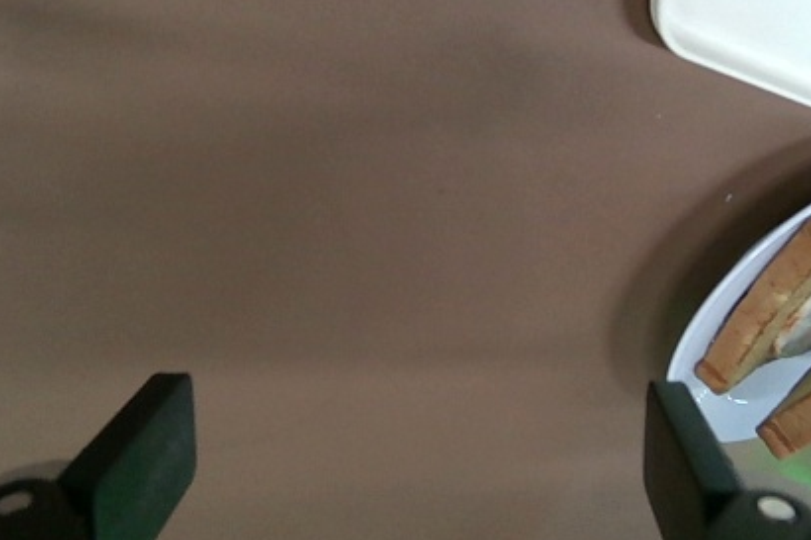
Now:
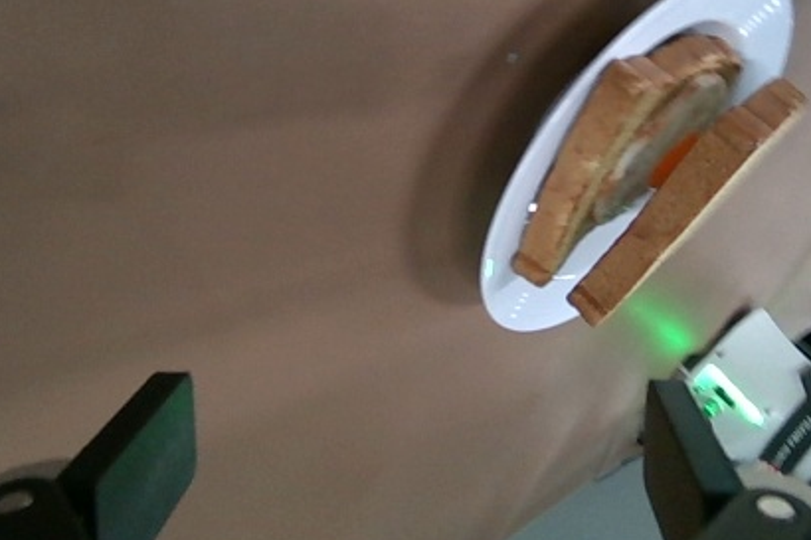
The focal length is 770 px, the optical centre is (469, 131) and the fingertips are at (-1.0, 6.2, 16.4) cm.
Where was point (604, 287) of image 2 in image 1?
[795, 428]
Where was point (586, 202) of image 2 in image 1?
[771, 331]
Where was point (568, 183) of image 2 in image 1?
[758, 309]
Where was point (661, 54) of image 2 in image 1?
out of view
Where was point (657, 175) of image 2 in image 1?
out of view
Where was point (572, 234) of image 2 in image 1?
[754, 355]
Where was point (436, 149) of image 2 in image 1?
[653, 256]
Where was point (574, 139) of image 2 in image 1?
[770, 273]
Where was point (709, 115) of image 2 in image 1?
out of view
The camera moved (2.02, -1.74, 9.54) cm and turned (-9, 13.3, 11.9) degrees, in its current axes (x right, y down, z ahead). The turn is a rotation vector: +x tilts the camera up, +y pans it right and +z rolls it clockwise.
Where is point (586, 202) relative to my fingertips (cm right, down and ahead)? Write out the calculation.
Same point in image 1: (771, 331)
Lens distortion: small
Corrected for the turn = (771, 331) rotated by (9, -13.3, -11.9) degrees = (595, 155)
Shift in y = 155 - 202 = -47 px
Pixels from centre = 155 - 131 = 24 px
Depth = (focal length × move down - pixels from centre × move ahead) / shift = (770 × (-1.74) - 24 × 9.54) / (-47) = (-1339.8 - 228.96) / (-47) = -1568.76 / (-47) = 33.4 cm
Right of the camera = (x - centre x) × depth / focal length = (586 - 469) × 33.4 / 770 = 5.1 cm
Down from the camera = (y - centre y) × depth / focal length = (202 - 131) × 33.4 / 770 = 3.1 cm
Offset = (right, down, depth) - fingertips = (5.1, 3.1, 33.4) - (-1.0, 6.2, 16.4) = (6.1, -3.1, 17.0) cm
Between the fingers? no
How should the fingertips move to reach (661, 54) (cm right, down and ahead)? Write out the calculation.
Same point in image 1: out of view, so can't triangulate
Depth by eye ≈ 33.8 cm
Right of the camera = (x - centre x) × depth / focal length = (661 - 469) × 33.8 / 770 = 8.4 cm
Down from the camera = (y - centre y) × depth / focal length = (54 - 131) × 33.8 / 770 = -3.4 cm
Offset = (right, down, depth) - fingertips = (8.4, -3.4, 33.8) - (-1.0, 6.2, 16.4) = (9.4, -9.6, 17.4) cm
Between the fingers? no
